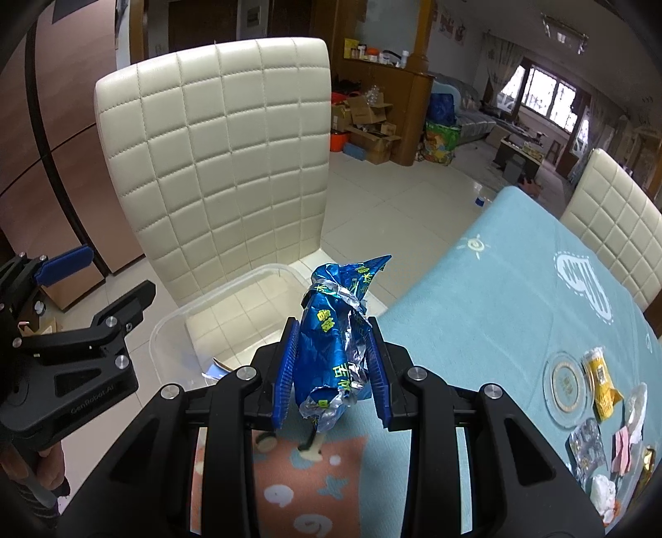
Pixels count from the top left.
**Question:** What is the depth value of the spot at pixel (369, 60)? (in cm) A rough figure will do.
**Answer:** Approx. 170 centimetres.

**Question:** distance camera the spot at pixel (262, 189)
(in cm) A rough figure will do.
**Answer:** Approx. 43 centimetres.

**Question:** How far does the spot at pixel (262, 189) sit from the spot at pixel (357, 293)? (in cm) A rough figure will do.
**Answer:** Approx. 37 centimetres.

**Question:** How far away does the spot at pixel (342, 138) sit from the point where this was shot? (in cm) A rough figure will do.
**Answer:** Approx. 202 centimetres.

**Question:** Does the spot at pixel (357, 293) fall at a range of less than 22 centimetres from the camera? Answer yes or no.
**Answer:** Yes.

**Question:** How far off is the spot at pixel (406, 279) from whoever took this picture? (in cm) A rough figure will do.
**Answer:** Approx. 122 centimetres.

